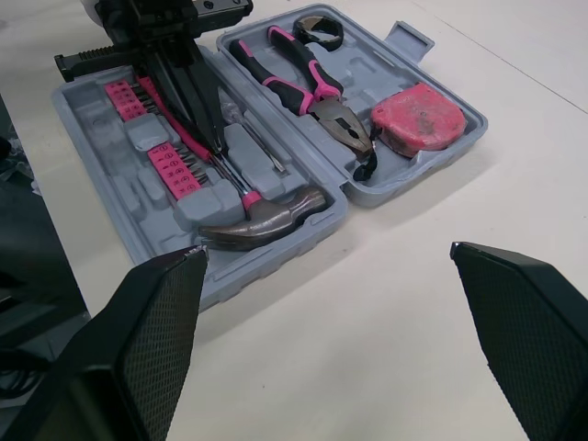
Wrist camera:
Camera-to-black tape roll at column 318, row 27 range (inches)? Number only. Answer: 13.3
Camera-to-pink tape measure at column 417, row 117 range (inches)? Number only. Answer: 10.0
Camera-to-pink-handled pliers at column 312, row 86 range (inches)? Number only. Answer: 11.0
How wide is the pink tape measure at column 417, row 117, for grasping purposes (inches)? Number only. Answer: 2.4
